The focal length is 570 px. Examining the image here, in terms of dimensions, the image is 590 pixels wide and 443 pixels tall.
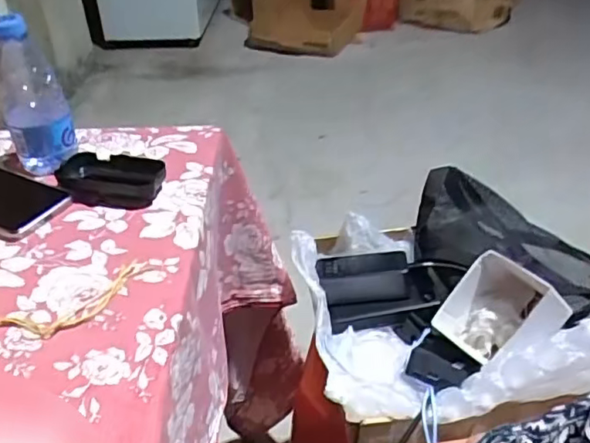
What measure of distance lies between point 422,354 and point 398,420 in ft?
0.365

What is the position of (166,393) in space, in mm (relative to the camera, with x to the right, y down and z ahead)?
(-91, 122, 399)

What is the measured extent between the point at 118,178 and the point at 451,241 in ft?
1.530

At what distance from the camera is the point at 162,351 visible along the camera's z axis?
1.379ft

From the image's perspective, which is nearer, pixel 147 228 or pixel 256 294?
pixel 147 228

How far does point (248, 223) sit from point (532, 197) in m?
1.280

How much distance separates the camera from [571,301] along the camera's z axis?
738mm

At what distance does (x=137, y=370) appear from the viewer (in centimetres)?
40.9

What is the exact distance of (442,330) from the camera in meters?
0.734

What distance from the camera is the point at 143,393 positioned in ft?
1.280

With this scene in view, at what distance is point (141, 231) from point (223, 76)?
2468 millimetres

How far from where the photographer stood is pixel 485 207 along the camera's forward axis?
2.800 feet

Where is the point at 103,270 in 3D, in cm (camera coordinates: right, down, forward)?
(-16.8, 4.3, 49.7)

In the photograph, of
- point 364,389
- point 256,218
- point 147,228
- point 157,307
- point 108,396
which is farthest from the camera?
point 256,218

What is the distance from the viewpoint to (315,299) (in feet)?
2.475

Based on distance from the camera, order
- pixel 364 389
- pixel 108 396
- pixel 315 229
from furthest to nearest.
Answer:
1. pixel 315 229
2. pixel 364 389
3. pixel 108 396

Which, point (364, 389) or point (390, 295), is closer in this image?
point (364, 389)

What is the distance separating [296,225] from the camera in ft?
6.590

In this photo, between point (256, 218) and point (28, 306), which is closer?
point (28, 306)

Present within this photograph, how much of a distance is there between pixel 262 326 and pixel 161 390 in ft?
1.554

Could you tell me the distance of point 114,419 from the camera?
374mm

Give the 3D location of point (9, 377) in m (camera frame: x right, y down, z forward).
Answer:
(-0.206, 0.113, 0.405)

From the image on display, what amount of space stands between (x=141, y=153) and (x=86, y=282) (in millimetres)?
238
